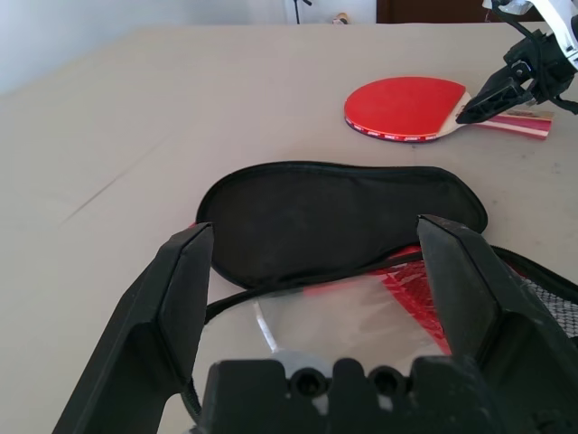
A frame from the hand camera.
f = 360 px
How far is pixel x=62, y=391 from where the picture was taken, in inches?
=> 10.7 inches
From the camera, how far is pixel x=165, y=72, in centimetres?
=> 73.2 centimetres
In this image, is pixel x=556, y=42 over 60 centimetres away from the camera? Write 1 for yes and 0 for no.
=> 0
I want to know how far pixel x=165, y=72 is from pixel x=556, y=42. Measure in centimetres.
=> 65.6 centimetres
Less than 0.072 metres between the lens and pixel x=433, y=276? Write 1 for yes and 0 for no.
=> 0
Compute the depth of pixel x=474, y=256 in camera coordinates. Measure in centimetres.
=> 8.7 centimetres
